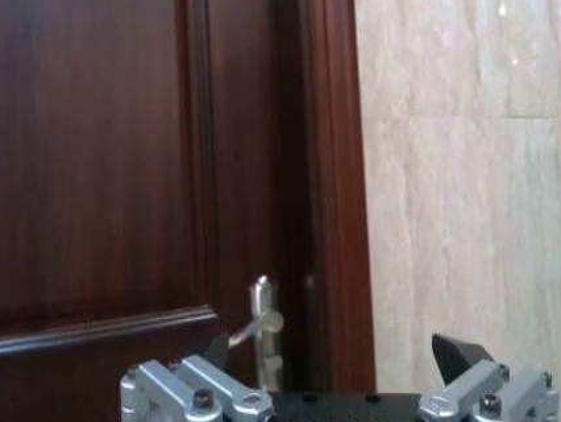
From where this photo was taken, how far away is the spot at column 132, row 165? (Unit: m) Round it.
Around 0.62 meters.

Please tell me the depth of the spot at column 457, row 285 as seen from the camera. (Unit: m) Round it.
Around 0.66 meters.

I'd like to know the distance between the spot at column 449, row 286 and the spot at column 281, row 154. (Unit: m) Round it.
Around 0.31 meters.

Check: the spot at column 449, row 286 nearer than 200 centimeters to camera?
Yep.

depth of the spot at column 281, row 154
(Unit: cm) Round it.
Around 68 centimeters.

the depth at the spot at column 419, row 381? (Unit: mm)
Around 633 millimeters.

